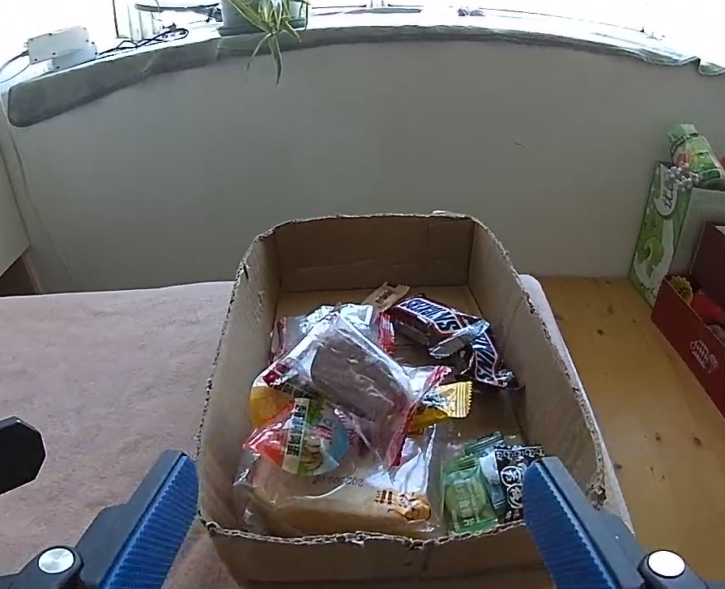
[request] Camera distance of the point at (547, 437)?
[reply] 24.1 cm
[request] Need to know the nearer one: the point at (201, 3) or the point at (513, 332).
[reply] the point at (513, 332)
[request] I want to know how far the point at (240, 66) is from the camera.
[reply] 68.2 cm
